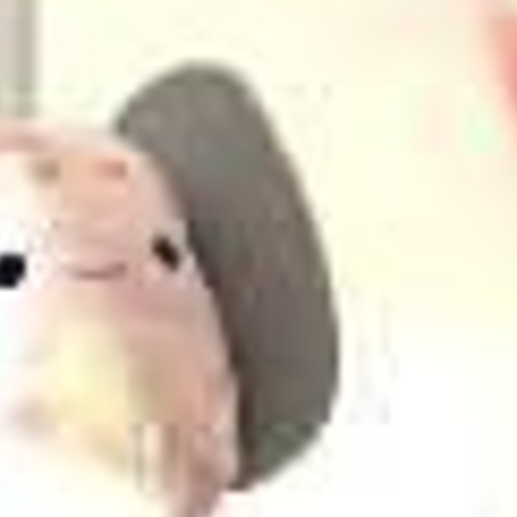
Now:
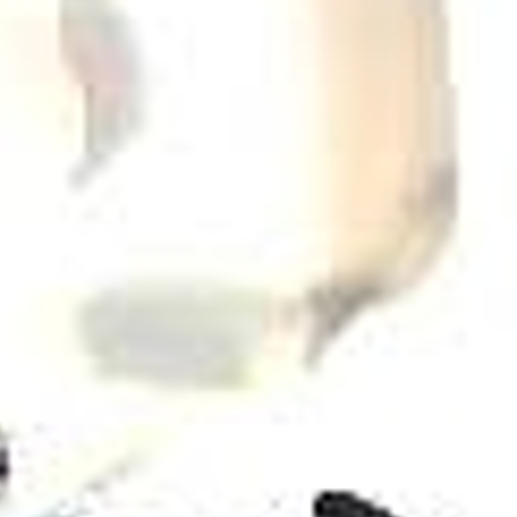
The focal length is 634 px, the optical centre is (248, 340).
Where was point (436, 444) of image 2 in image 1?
out of view
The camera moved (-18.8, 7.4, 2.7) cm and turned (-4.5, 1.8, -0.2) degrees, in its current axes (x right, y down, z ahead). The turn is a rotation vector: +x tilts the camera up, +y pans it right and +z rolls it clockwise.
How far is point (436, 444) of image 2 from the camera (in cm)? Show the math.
In image 1: out of view, so can't triangulate
Estimated depth: about 28.1 cm
